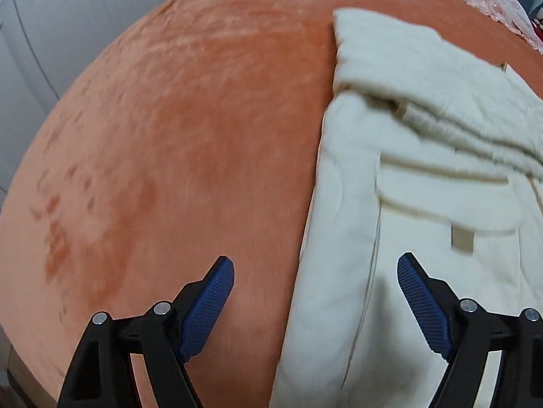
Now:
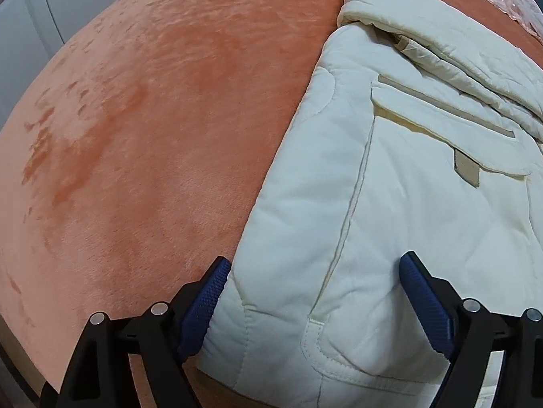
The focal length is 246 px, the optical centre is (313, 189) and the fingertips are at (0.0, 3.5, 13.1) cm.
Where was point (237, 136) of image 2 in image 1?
[255, 240]
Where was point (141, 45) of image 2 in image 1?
[135, 124]
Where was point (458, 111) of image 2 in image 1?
[454, 173]
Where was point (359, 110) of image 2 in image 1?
[366, 209]
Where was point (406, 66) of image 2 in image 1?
[405, 135]
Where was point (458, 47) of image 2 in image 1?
[452, 100]
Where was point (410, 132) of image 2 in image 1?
[413, 221]
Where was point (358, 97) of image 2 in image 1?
[364, 194]
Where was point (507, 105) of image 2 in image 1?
[500, 152]
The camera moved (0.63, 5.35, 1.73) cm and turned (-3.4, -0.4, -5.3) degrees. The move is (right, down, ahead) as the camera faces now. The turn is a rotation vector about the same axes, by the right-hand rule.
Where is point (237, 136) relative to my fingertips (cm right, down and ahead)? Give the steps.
Match in image 1: (255, 240)
Lens distortion: small
Without the rotation = (255, 240) rotated by (3.4, 0.4, 5.3) degrees = (254, 219)
Disparity in y = 219 - 136 = 83 px
Pixels from centre = 219 - 189 = 30 px
Depth = (focal length * move down - pixels from centre * move ahead) / disparity = (246 * 5.35 - 30 * 1.73) / 83 = (1316.1 - 51.9) / 83 = 1264.2 / 83 = 15.2 cm
Right of the camera ≈ -4.9 cm
Down from the camera ≈ -3.4 cm
From the fingertips = (right, down, depth) - fingertips = (-4.9, -3.4, 15.2) - (0.0, 3.5, 13.1) = (-4.9, -6.9, 2.1) cm
Between the fingers? no
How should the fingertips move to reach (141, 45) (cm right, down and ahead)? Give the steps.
Match in image 1: (135, 124)
Lens distortion: too large to triangulate
Estimated depth ≈ 16.9 cm
Right of the camera ≈ -17.3 cm
Down from the camera ≈ -14.5 cm
From the fingertips = (right, down, depth) - fingertips = (-17.3, -14.5, 16.9) - (0.0, 3.5, 13.1) = (-17.3, -18.0, 3.8) cm
Between the fingers? no
